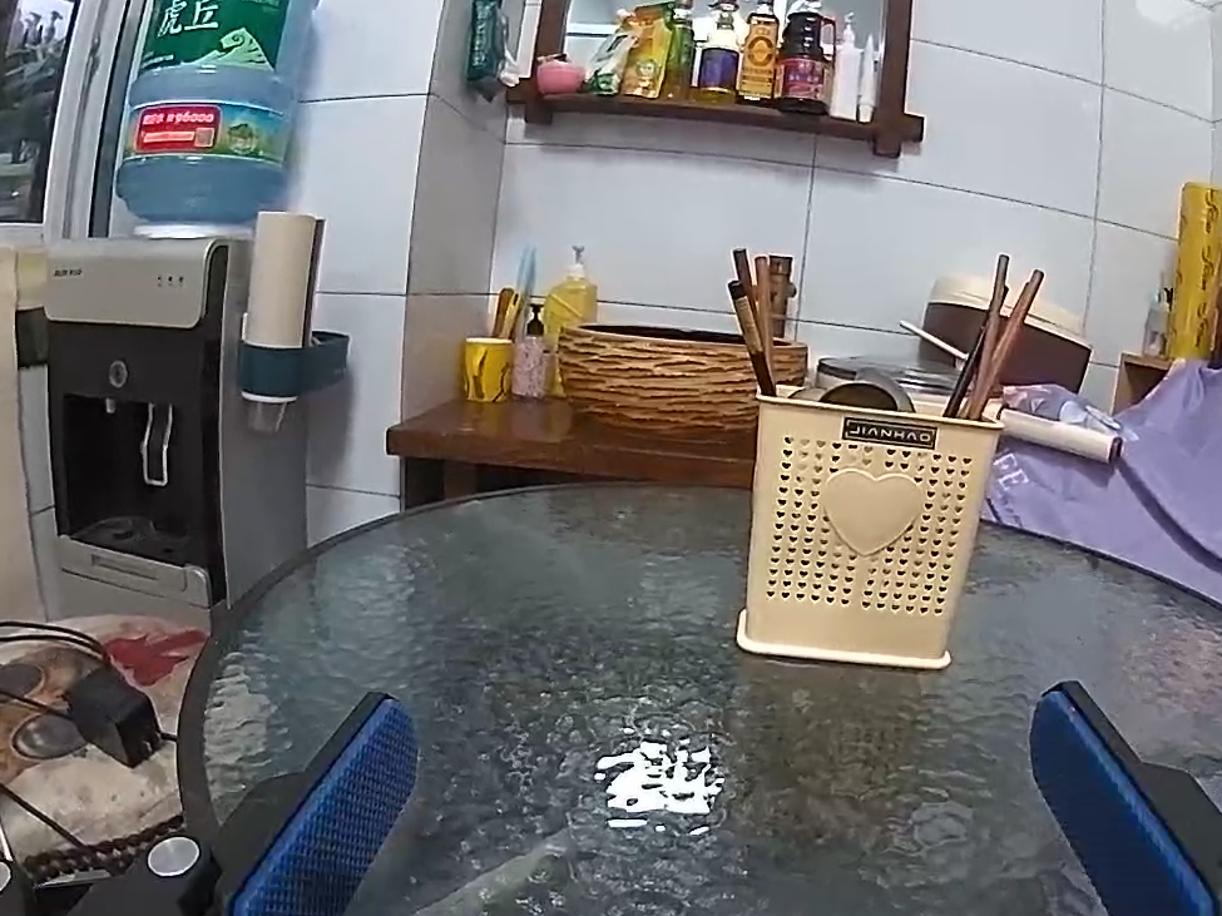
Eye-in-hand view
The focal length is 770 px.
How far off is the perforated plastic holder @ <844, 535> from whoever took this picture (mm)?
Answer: 434 mm, roughly.
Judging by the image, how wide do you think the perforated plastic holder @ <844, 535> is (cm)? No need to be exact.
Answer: I'd say 13 cm.
